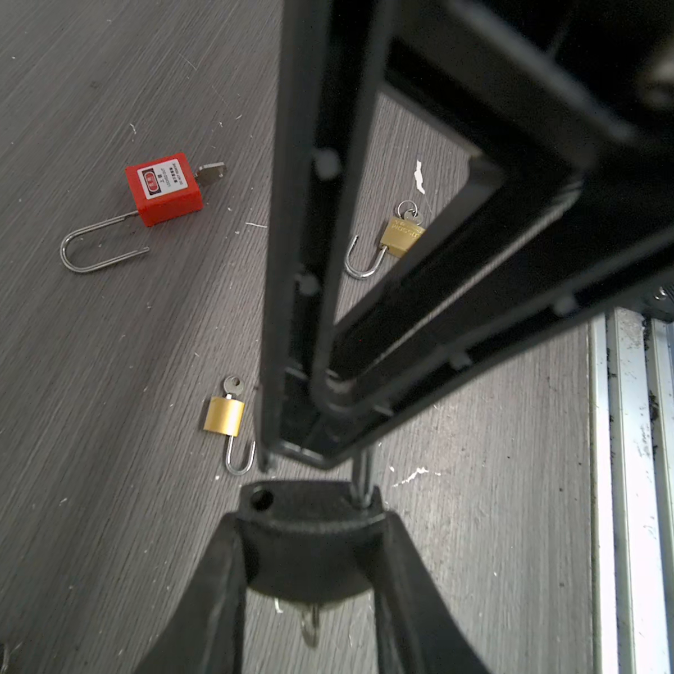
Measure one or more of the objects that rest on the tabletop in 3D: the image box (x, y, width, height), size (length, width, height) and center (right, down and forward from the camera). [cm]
1. red padlock: [60, 153, 166, 121]; [12.5, 5.0, 2.2]; [-14.5, -8.8, 26.3] cm

